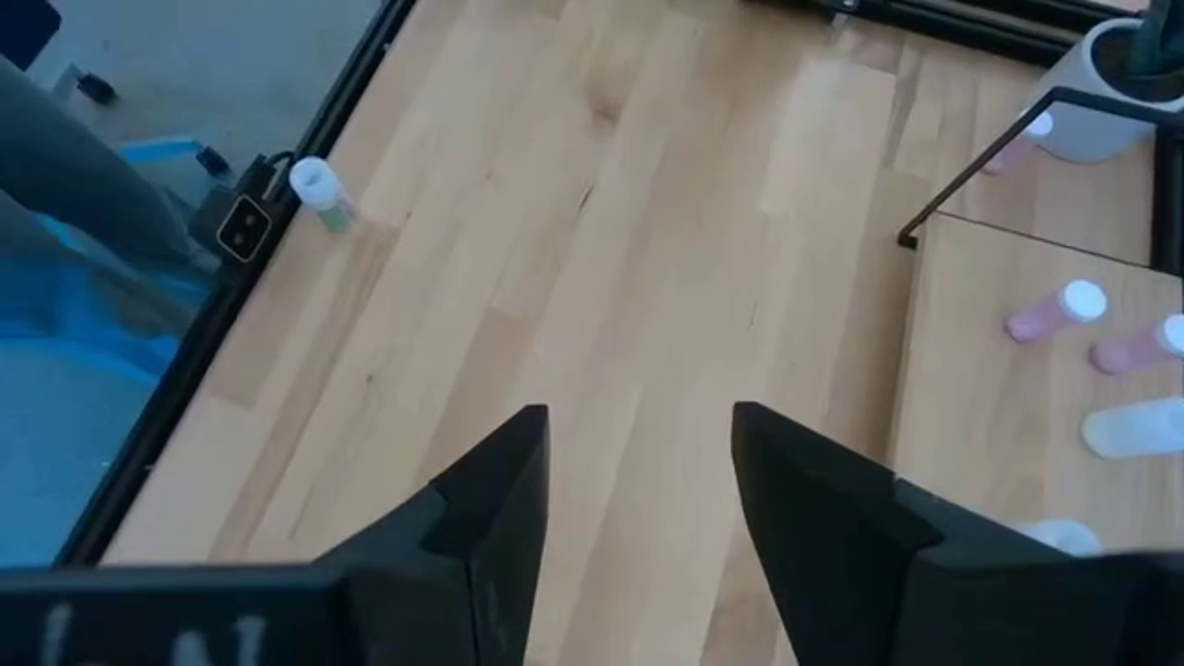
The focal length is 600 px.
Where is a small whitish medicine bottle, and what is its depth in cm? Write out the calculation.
Location: (315, 182)
Opposite edges: (296, 164), (352, 220)
Size in the image = sqrt((352 - 296)^2 + (220 - 164)^2) = 79 px
Physical size: about 6.4 cm
Distance from the camera = focal length * physical size / size in the image = 600 * 6.4 / 79 = 48.6 cm
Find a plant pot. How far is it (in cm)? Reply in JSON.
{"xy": [1092, 135], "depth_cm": 51.2}
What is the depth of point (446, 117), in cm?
55.4
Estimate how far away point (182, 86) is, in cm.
156.1
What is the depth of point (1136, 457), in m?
0.410
